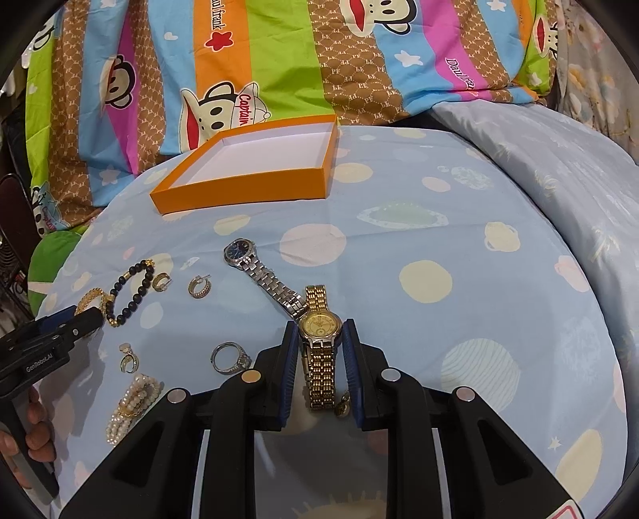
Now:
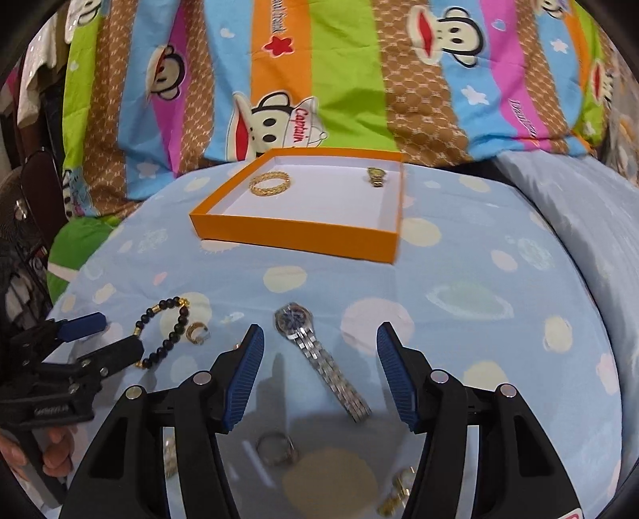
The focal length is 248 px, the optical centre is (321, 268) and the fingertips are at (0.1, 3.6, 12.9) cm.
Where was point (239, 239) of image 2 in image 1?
[194, 205]
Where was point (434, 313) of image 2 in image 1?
[366, 228]
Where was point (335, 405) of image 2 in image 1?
[276, 309]
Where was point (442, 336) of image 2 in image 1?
[375, 244]
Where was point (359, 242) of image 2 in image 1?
[293, 184]
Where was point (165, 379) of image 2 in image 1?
[136, 328]
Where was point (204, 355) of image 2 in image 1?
[169, 298]
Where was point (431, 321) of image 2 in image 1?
[364, 234]
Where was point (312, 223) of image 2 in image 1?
[253, 174]
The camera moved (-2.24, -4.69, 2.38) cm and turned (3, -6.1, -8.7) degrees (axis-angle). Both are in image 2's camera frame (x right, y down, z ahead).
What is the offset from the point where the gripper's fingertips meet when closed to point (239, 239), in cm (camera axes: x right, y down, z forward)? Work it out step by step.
Same point in image 1: (194, 205)
Lens distortion: too large to triangulate
Depth ~ 23.2 cm
Right of the camera ~ -8.0 cm
Down from the camera ~ -2.9 cm
Offset = (right, down, depth) - fingertips = (-8.0, -2.9, 23.2) - (0.1, 3.6, 12.9) = (-8.1, -6.5, 10.3) cm
If I closed now, would that point be between the fingertips? no
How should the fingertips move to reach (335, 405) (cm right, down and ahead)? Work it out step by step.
Same point in image 1: (276, 309)
Lens distortion: too large to triangulate
Depth ~ 12.4 cm
Right of the camera ~ 0.8 cm
Down from the camera ~ 7.7 cm
Offset = (right, down, depth) - fingertips = (0.8, 7.7, 12.4) - (0.1, 3.6, 12.9) = (0.7, 4.1, -0.5) cm
If I closed now, would that point be between the fingertips? no
